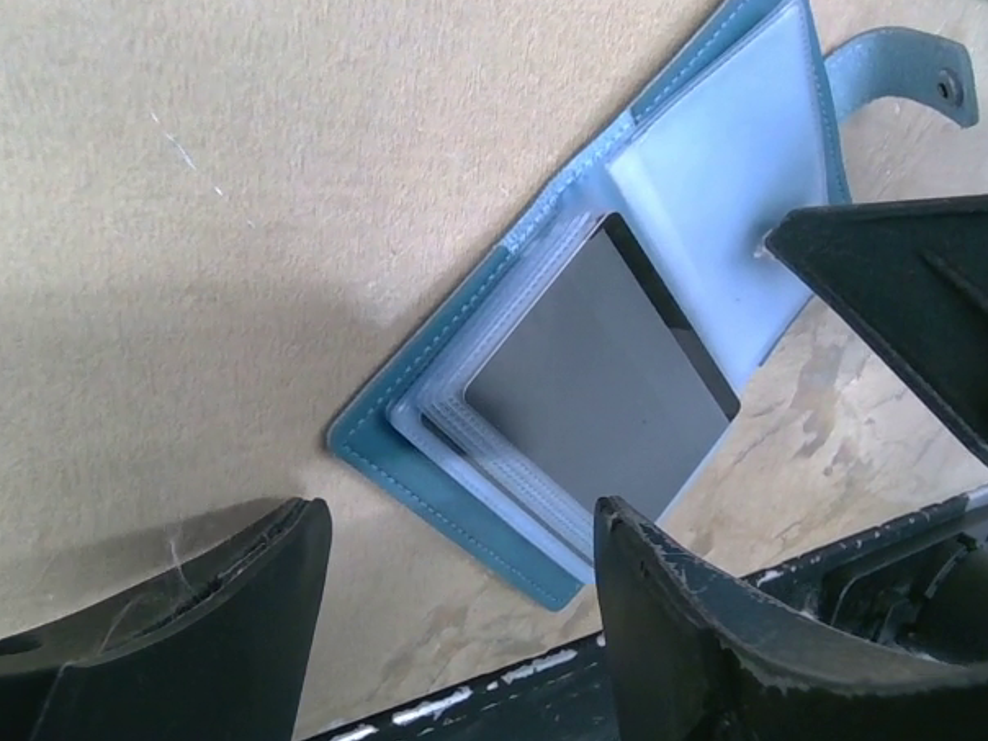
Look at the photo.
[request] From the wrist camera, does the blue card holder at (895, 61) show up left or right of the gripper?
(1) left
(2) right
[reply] 2
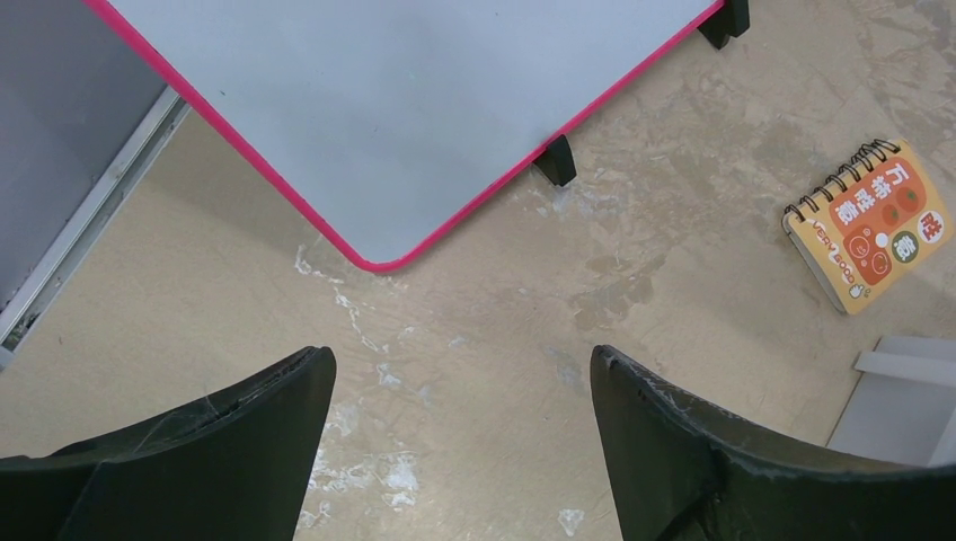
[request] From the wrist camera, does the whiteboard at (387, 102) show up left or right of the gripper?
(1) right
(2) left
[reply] 2
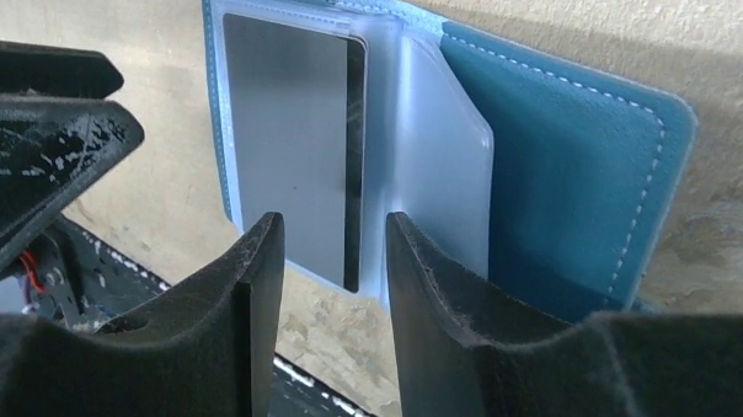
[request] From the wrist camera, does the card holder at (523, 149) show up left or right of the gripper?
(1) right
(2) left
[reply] 1
